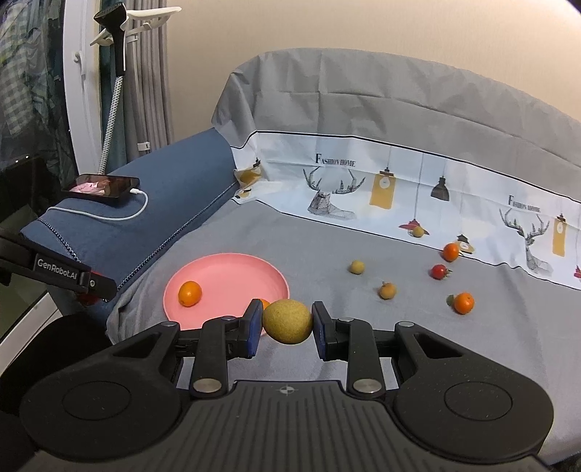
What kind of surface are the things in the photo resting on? They are on a bed with a grey cover.
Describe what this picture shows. A black gripper holds a round yellow-brown fruit in front of a bed, where a pink plate and several small orange, red and yellow-brown fruits are lying.
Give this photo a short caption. Gripper picking up small round fruit
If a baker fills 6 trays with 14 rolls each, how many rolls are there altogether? There are 84 rolls altogether.
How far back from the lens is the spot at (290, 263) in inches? 20.7
